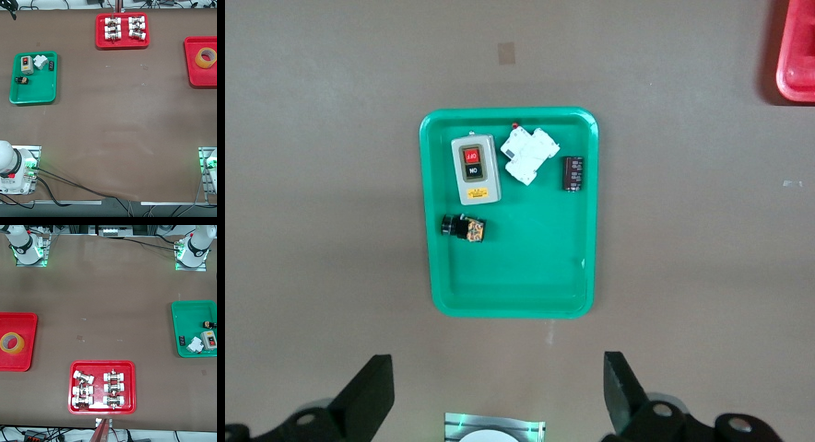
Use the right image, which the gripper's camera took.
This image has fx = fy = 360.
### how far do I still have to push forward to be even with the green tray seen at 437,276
410mm

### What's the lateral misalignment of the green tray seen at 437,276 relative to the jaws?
left by 129mm

